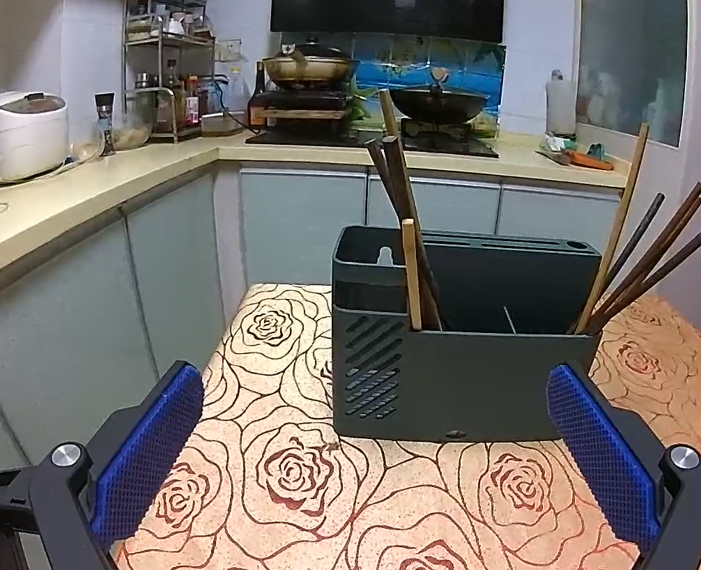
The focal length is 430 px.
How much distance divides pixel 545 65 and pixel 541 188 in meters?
0.697

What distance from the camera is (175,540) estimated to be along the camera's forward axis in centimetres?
24.3

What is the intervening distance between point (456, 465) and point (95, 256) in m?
0.680

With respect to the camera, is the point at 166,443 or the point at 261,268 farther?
the point at 261,268

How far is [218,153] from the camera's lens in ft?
3.684

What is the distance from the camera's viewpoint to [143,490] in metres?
0.073

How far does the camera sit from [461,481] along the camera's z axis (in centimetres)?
30.5

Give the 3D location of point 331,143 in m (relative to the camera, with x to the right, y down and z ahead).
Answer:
(-0.057, -0.402, 1.176)

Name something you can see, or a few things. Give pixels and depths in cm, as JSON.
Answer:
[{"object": "dark grey utensil holder", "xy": [464, 343], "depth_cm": 29.7}, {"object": "rose-patterned table", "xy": [318, 518], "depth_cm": 27.4}, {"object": "rice cooker", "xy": [18, 134], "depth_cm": 69.7}]

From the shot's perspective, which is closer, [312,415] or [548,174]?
[312,415]

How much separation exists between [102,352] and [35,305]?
208 mm

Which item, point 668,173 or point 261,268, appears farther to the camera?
point 261,268

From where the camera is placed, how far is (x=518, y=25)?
4.349 ft

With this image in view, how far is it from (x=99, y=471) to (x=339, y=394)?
0.276 m

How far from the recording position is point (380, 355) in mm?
310

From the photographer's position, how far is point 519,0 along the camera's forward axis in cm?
127.8

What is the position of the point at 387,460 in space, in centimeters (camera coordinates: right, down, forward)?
(2.9, 14.3, 32.7)

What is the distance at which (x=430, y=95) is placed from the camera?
1.120 m
